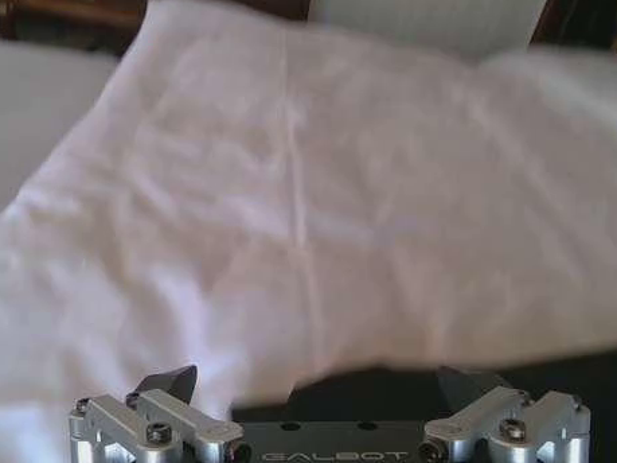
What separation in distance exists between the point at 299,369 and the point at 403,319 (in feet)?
0.437

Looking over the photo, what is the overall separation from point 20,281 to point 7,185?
1.740ft

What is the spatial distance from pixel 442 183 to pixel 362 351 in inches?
16.55

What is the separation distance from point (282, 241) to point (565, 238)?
0.429 meters

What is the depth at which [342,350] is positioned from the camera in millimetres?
450

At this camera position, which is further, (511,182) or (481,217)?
(511,182)

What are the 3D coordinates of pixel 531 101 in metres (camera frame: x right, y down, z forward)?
(0.556, -0.323, 1.355)

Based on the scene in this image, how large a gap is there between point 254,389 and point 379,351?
4.75 inches

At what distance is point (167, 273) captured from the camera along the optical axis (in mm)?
486

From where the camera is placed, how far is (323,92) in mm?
1037

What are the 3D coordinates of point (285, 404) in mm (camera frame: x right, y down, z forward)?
(-17, 126, 381)

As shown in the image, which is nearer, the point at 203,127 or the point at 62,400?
the point at 62,400

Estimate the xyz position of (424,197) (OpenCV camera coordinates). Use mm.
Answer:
(161, -47, 752)

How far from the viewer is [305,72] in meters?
1.129

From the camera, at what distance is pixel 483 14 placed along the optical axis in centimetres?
354.6

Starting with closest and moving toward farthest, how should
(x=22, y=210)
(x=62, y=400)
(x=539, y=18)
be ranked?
(x=62, y=400)
(x=22, y=210)
(x=539, y=18)

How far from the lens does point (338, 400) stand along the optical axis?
0.386 metres

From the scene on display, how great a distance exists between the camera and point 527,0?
11.562ft

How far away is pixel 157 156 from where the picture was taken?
683 millimetres

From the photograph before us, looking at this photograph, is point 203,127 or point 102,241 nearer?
point 102,241

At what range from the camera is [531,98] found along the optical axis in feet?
4.570

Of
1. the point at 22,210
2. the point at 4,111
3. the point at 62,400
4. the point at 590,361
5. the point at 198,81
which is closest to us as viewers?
the point at 62,400

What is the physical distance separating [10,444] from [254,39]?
1128mm
